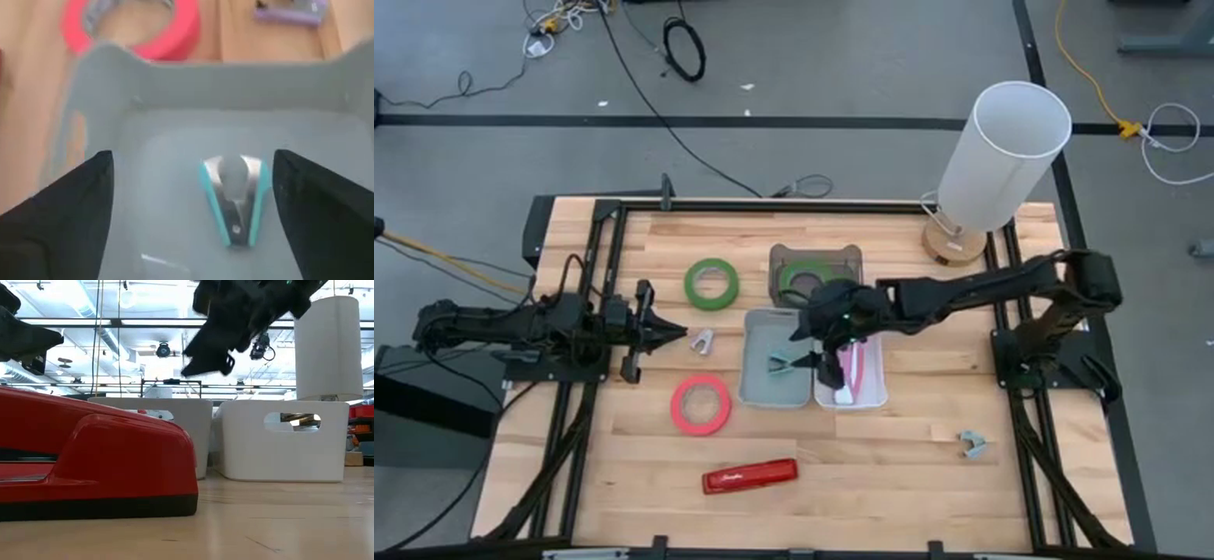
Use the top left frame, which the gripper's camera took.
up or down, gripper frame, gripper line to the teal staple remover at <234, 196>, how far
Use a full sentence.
In end-effector coordinates, the vertical delta from the gripper's pointing axis to the teal staple remover at <234, 196> is 8.6 centimetres down.
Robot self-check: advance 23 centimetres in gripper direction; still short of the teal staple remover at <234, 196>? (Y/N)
N
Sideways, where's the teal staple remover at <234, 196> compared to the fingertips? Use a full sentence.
For the fingers to line up with the teal staple remover at <234, 196>, the hand should shift 3.7 centimetres right.
